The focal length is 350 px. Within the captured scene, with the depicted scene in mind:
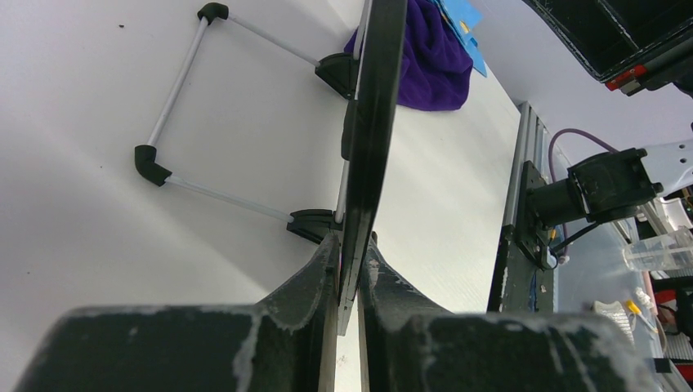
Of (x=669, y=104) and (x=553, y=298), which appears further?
(x=669, y=104)

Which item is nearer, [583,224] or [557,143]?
[583,224]

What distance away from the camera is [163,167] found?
206 millimetres

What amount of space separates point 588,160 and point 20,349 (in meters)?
0.57

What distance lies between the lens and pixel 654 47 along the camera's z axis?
0.19 metres

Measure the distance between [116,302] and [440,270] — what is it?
27.3 centimetres

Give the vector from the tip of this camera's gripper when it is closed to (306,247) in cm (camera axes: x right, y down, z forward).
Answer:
(-3.2, 1.8, 10.9)

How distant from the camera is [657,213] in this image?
1220mm

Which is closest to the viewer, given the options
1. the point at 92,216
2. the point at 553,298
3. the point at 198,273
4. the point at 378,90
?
the point at 378,90

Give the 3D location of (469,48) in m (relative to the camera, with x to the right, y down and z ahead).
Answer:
(0.205, -0.260, 0.614)

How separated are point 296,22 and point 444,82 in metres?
0.22

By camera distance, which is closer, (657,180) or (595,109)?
(657,180)

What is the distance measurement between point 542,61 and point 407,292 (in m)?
0.76

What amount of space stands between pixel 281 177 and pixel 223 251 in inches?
2.86

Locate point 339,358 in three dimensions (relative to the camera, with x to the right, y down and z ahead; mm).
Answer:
(-3, 36, 78)

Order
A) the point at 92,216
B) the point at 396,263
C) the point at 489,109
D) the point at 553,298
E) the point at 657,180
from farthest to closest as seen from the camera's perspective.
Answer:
the point at 489,109 > the point at 553,298 > the point at 657,180 > the point at 396,263 > the point at 92,216

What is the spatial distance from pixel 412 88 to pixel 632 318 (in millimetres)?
666

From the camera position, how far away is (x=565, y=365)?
3.1 cm

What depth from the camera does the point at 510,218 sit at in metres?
0.49

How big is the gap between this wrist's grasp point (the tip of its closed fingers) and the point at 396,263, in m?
0.18

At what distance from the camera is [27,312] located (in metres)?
0.15

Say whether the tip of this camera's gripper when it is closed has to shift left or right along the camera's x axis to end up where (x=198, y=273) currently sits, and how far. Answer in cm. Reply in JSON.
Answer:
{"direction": "left", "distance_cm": 8.7}

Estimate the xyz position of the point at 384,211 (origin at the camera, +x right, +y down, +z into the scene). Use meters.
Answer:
(0.030, 0.014, 0.327)

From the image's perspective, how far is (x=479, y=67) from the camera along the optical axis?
24.31 inches

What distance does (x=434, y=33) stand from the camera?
1.439 ft

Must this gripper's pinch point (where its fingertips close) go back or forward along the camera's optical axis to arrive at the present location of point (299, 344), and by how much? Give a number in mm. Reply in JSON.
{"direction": "back", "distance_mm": 106}

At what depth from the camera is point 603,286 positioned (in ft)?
2.17
